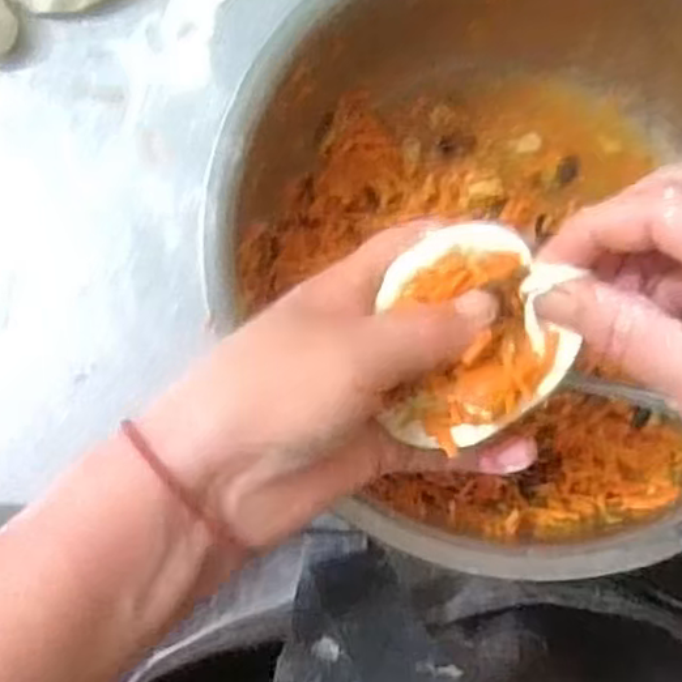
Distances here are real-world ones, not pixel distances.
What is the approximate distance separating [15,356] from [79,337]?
32 mm

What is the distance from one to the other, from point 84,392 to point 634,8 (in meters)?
0.29

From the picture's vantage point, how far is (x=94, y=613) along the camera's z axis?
264 mm

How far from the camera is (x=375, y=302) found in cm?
30.1

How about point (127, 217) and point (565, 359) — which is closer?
point (565, 359)

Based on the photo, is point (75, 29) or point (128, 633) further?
point (75, 29)

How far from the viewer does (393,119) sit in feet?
1.36

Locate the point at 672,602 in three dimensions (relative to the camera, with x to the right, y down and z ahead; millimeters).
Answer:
(142, 114, 392)

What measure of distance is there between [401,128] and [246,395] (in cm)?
19.9

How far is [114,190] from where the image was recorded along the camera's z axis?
0.43 metres

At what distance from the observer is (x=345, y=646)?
0.32 meters

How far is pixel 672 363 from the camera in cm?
26.5

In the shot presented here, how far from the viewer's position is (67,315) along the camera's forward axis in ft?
1.39

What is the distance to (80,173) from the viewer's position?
16.80 inches

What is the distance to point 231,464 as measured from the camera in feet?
0.86

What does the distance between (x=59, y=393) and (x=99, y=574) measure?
0.18m

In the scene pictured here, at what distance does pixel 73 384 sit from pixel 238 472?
7.34 inches

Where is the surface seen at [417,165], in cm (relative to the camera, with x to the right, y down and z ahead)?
(3.3, -7.8, 41.2)

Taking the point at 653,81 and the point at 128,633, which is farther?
the point at 653,81

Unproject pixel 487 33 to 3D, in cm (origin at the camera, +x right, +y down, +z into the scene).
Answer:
(6.2, -13.0, 39.8)

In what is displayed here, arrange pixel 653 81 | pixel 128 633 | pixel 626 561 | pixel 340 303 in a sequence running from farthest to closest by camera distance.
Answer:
1. pixel 653 81
2. pixel 626 561
3. pixel 340 303
4. pixel 128 633

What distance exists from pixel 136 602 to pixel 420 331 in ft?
0.40

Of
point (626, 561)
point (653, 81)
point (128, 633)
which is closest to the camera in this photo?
point (128, 633)
